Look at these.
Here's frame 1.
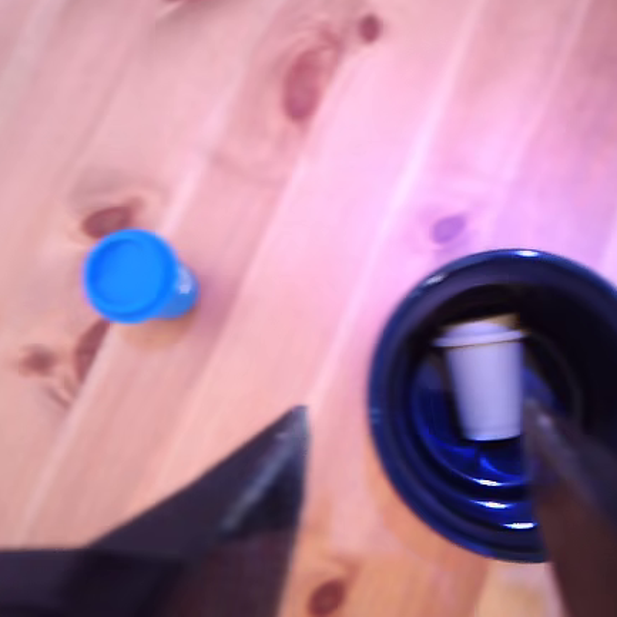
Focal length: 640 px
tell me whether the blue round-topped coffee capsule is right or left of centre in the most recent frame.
left
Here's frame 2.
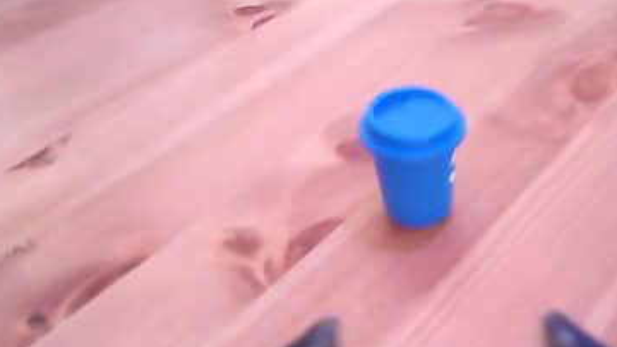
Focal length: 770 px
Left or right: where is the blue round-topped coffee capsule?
right
